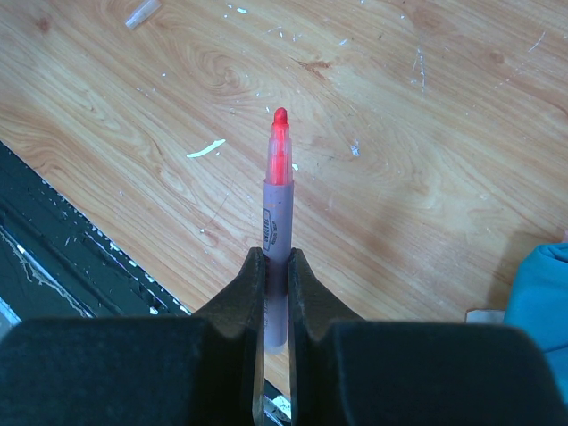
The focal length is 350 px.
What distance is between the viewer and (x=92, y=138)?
0.295 metres

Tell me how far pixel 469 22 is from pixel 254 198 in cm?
17.8

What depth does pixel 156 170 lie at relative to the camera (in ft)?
0.908

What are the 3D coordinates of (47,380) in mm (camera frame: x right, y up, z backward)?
(-21, -15, -31)

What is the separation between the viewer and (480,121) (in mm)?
211

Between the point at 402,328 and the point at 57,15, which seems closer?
the point at 402,328

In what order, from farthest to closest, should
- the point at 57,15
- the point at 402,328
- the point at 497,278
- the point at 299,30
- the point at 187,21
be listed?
the point at 57,15, the point at 187,21, the point at 299,30, the point at 497,278, the point at 402,328

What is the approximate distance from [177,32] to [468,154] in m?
0.233

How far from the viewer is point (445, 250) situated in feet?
0.711

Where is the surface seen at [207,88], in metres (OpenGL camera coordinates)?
(-0.059, 0.095, -0.264)

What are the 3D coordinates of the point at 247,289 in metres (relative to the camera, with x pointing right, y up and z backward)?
(-0.010, -0.022, -0.098)

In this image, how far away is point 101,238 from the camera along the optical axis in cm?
29.2

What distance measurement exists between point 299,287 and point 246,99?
190 millimetres

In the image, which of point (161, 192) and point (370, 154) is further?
point (161, 192)

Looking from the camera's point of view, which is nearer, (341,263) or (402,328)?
(402,328)

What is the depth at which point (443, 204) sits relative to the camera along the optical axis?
21.7 cm

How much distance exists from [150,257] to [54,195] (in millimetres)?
115

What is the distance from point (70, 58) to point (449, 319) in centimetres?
36.7

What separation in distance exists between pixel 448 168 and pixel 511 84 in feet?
0.198

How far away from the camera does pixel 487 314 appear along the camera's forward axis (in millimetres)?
208

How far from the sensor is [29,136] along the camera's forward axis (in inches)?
12.44

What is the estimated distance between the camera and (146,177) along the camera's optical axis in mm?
279

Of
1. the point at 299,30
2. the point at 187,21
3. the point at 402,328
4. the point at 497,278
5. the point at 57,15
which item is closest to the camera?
the point at 402,328
